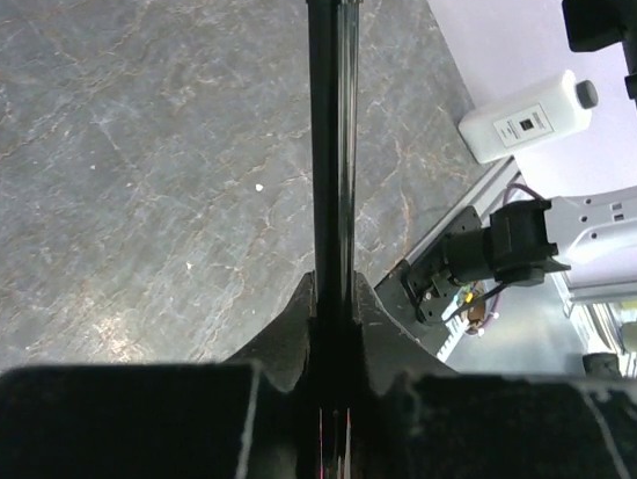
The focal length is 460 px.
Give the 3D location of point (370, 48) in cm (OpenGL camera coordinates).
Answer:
(6.5, 24.2, -56.3)

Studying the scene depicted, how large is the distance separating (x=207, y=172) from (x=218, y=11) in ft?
0.527

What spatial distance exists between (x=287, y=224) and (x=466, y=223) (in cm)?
29.6

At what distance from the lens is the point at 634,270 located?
2.417 ft

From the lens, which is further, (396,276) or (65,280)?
(396,276)

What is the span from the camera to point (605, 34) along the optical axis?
0.538 feet

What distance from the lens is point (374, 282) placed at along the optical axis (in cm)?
48.5

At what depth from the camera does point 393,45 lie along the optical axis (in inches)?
23.53

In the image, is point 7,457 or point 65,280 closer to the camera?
point 7,457

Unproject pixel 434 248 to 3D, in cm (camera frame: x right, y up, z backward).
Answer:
(14.3, -1.1, -55.0)

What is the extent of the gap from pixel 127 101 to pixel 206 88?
72mm

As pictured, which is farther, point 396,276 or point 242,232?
point 396,276

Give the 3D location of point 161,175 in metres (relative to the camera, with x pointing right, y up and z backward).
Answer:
(-0.120, 0.049, -0.353)

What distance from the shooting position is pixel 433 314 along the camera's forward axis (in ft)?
1.711

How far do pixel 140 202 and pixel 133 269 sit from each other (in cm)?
5.0

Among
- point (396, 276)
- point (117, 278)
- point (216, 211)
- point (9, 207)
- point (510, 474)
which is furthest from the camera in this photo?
point (396, 276)

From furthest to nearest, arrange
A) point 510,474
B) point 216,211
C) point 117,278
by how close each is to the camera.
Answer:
point 216,211 > point 117,278 > point 510,474

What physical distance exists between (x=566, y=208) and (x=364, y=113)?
24.4 cm

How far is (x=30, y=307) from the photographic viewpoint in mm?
284

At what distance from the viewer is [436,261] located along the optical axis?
0.545 meters

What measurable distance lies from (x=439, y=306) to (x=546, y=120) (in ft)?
0.950

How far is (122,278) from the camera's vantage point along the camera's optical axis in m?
0.321

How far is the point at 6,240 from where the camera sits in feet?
0.925
